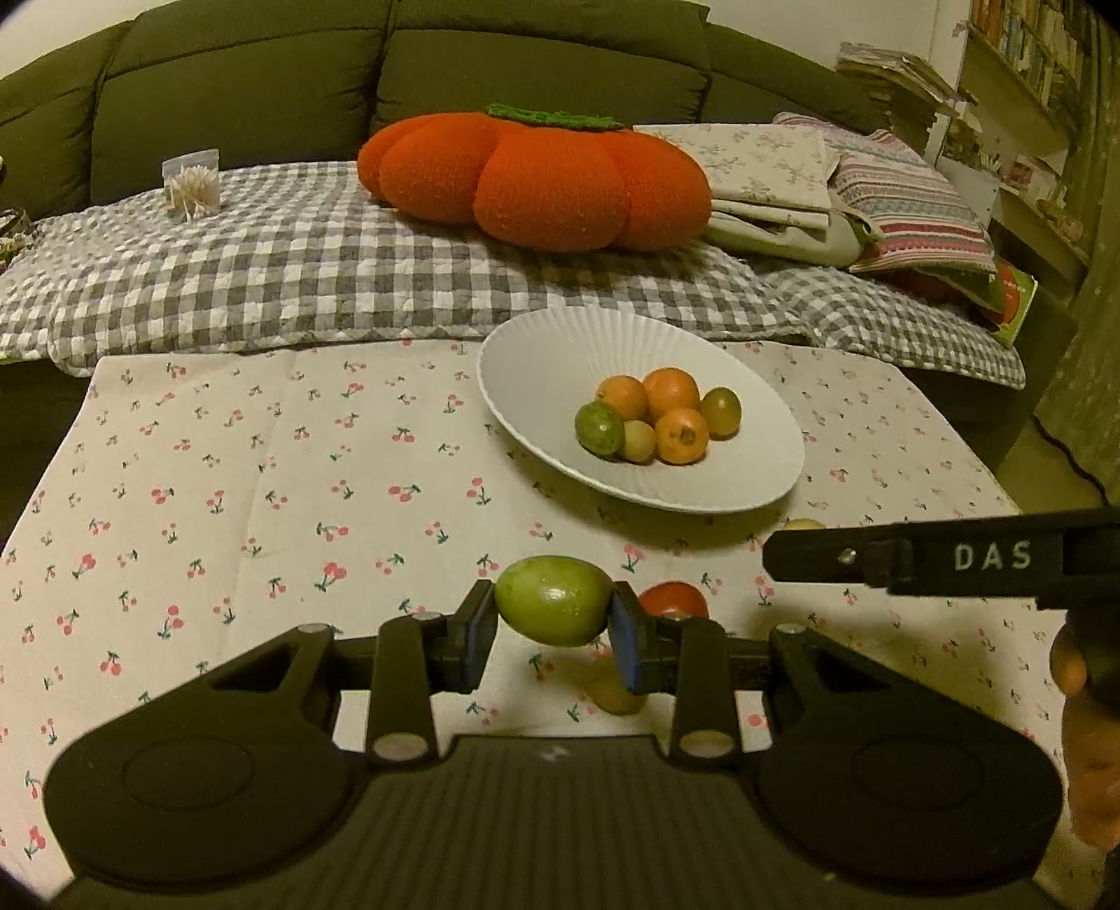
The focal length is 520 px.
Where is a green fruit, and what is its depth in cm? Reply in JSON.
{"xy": [555, 600], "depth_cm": 13.8}
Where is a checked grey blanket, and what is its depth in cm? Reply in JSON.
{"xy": [316, 260], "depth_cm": 37.3}
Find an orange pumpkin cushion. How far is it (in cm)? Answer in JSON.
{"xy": [540, 179], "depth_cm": 37.0}
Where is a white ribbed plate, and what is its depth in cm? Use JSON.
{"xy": [561, 358], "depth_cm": 36.5}
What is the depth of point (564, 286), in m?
0.431
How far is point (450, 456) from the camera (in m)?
0.306
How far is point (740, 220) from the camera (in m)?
0.602
